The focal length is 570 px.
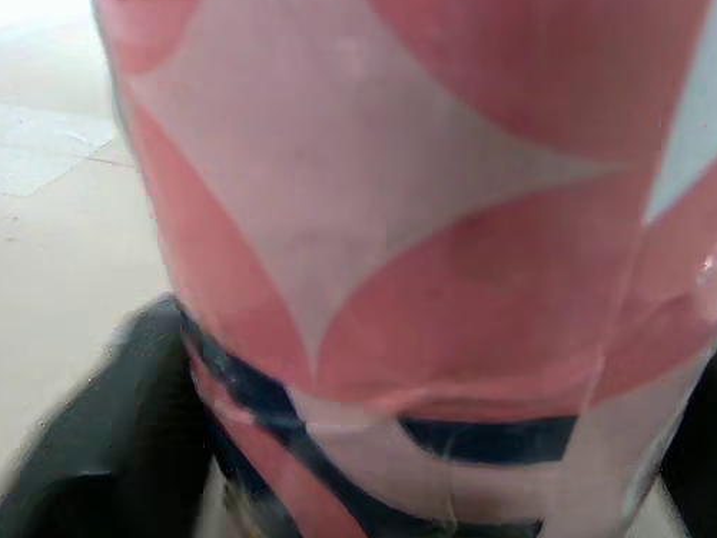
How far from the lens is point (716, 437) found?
61 mm

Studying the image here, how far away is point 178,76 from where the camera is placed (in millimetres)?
54

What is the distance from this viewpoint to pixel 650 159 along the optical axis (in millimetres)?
52

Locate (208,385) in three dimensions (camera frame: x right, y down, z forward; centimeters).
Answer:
(-1.7, 1.3, 6.5)

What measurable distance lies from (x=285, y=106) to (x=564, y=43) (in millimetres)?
24

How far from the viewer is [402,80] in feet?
0.153

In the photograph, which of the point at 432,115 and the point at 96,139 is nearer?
the point at 432,115

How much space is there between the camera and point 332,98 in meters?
0.048

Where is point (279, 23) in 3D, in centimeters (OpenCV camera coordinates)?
(-0.7, -2.1, 4.7)

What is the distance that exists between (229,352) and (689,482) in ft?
0.181

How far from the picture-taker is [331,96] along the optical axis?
0.048 metres

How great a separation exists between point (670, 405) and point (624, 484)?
0.010 metres

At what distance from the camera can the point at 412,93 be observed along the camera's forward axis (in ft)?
0.154

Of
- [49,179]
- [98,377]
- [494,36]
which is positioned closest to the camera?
[494,36]

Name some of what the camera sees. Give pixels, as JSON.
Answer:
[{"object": "pink tube", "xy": [415, 183]}]

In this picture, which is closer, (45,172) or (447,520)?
(447,520)

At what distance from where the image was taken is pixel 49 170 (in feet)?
0.680

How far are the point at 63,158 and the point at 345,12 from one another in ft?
0.675
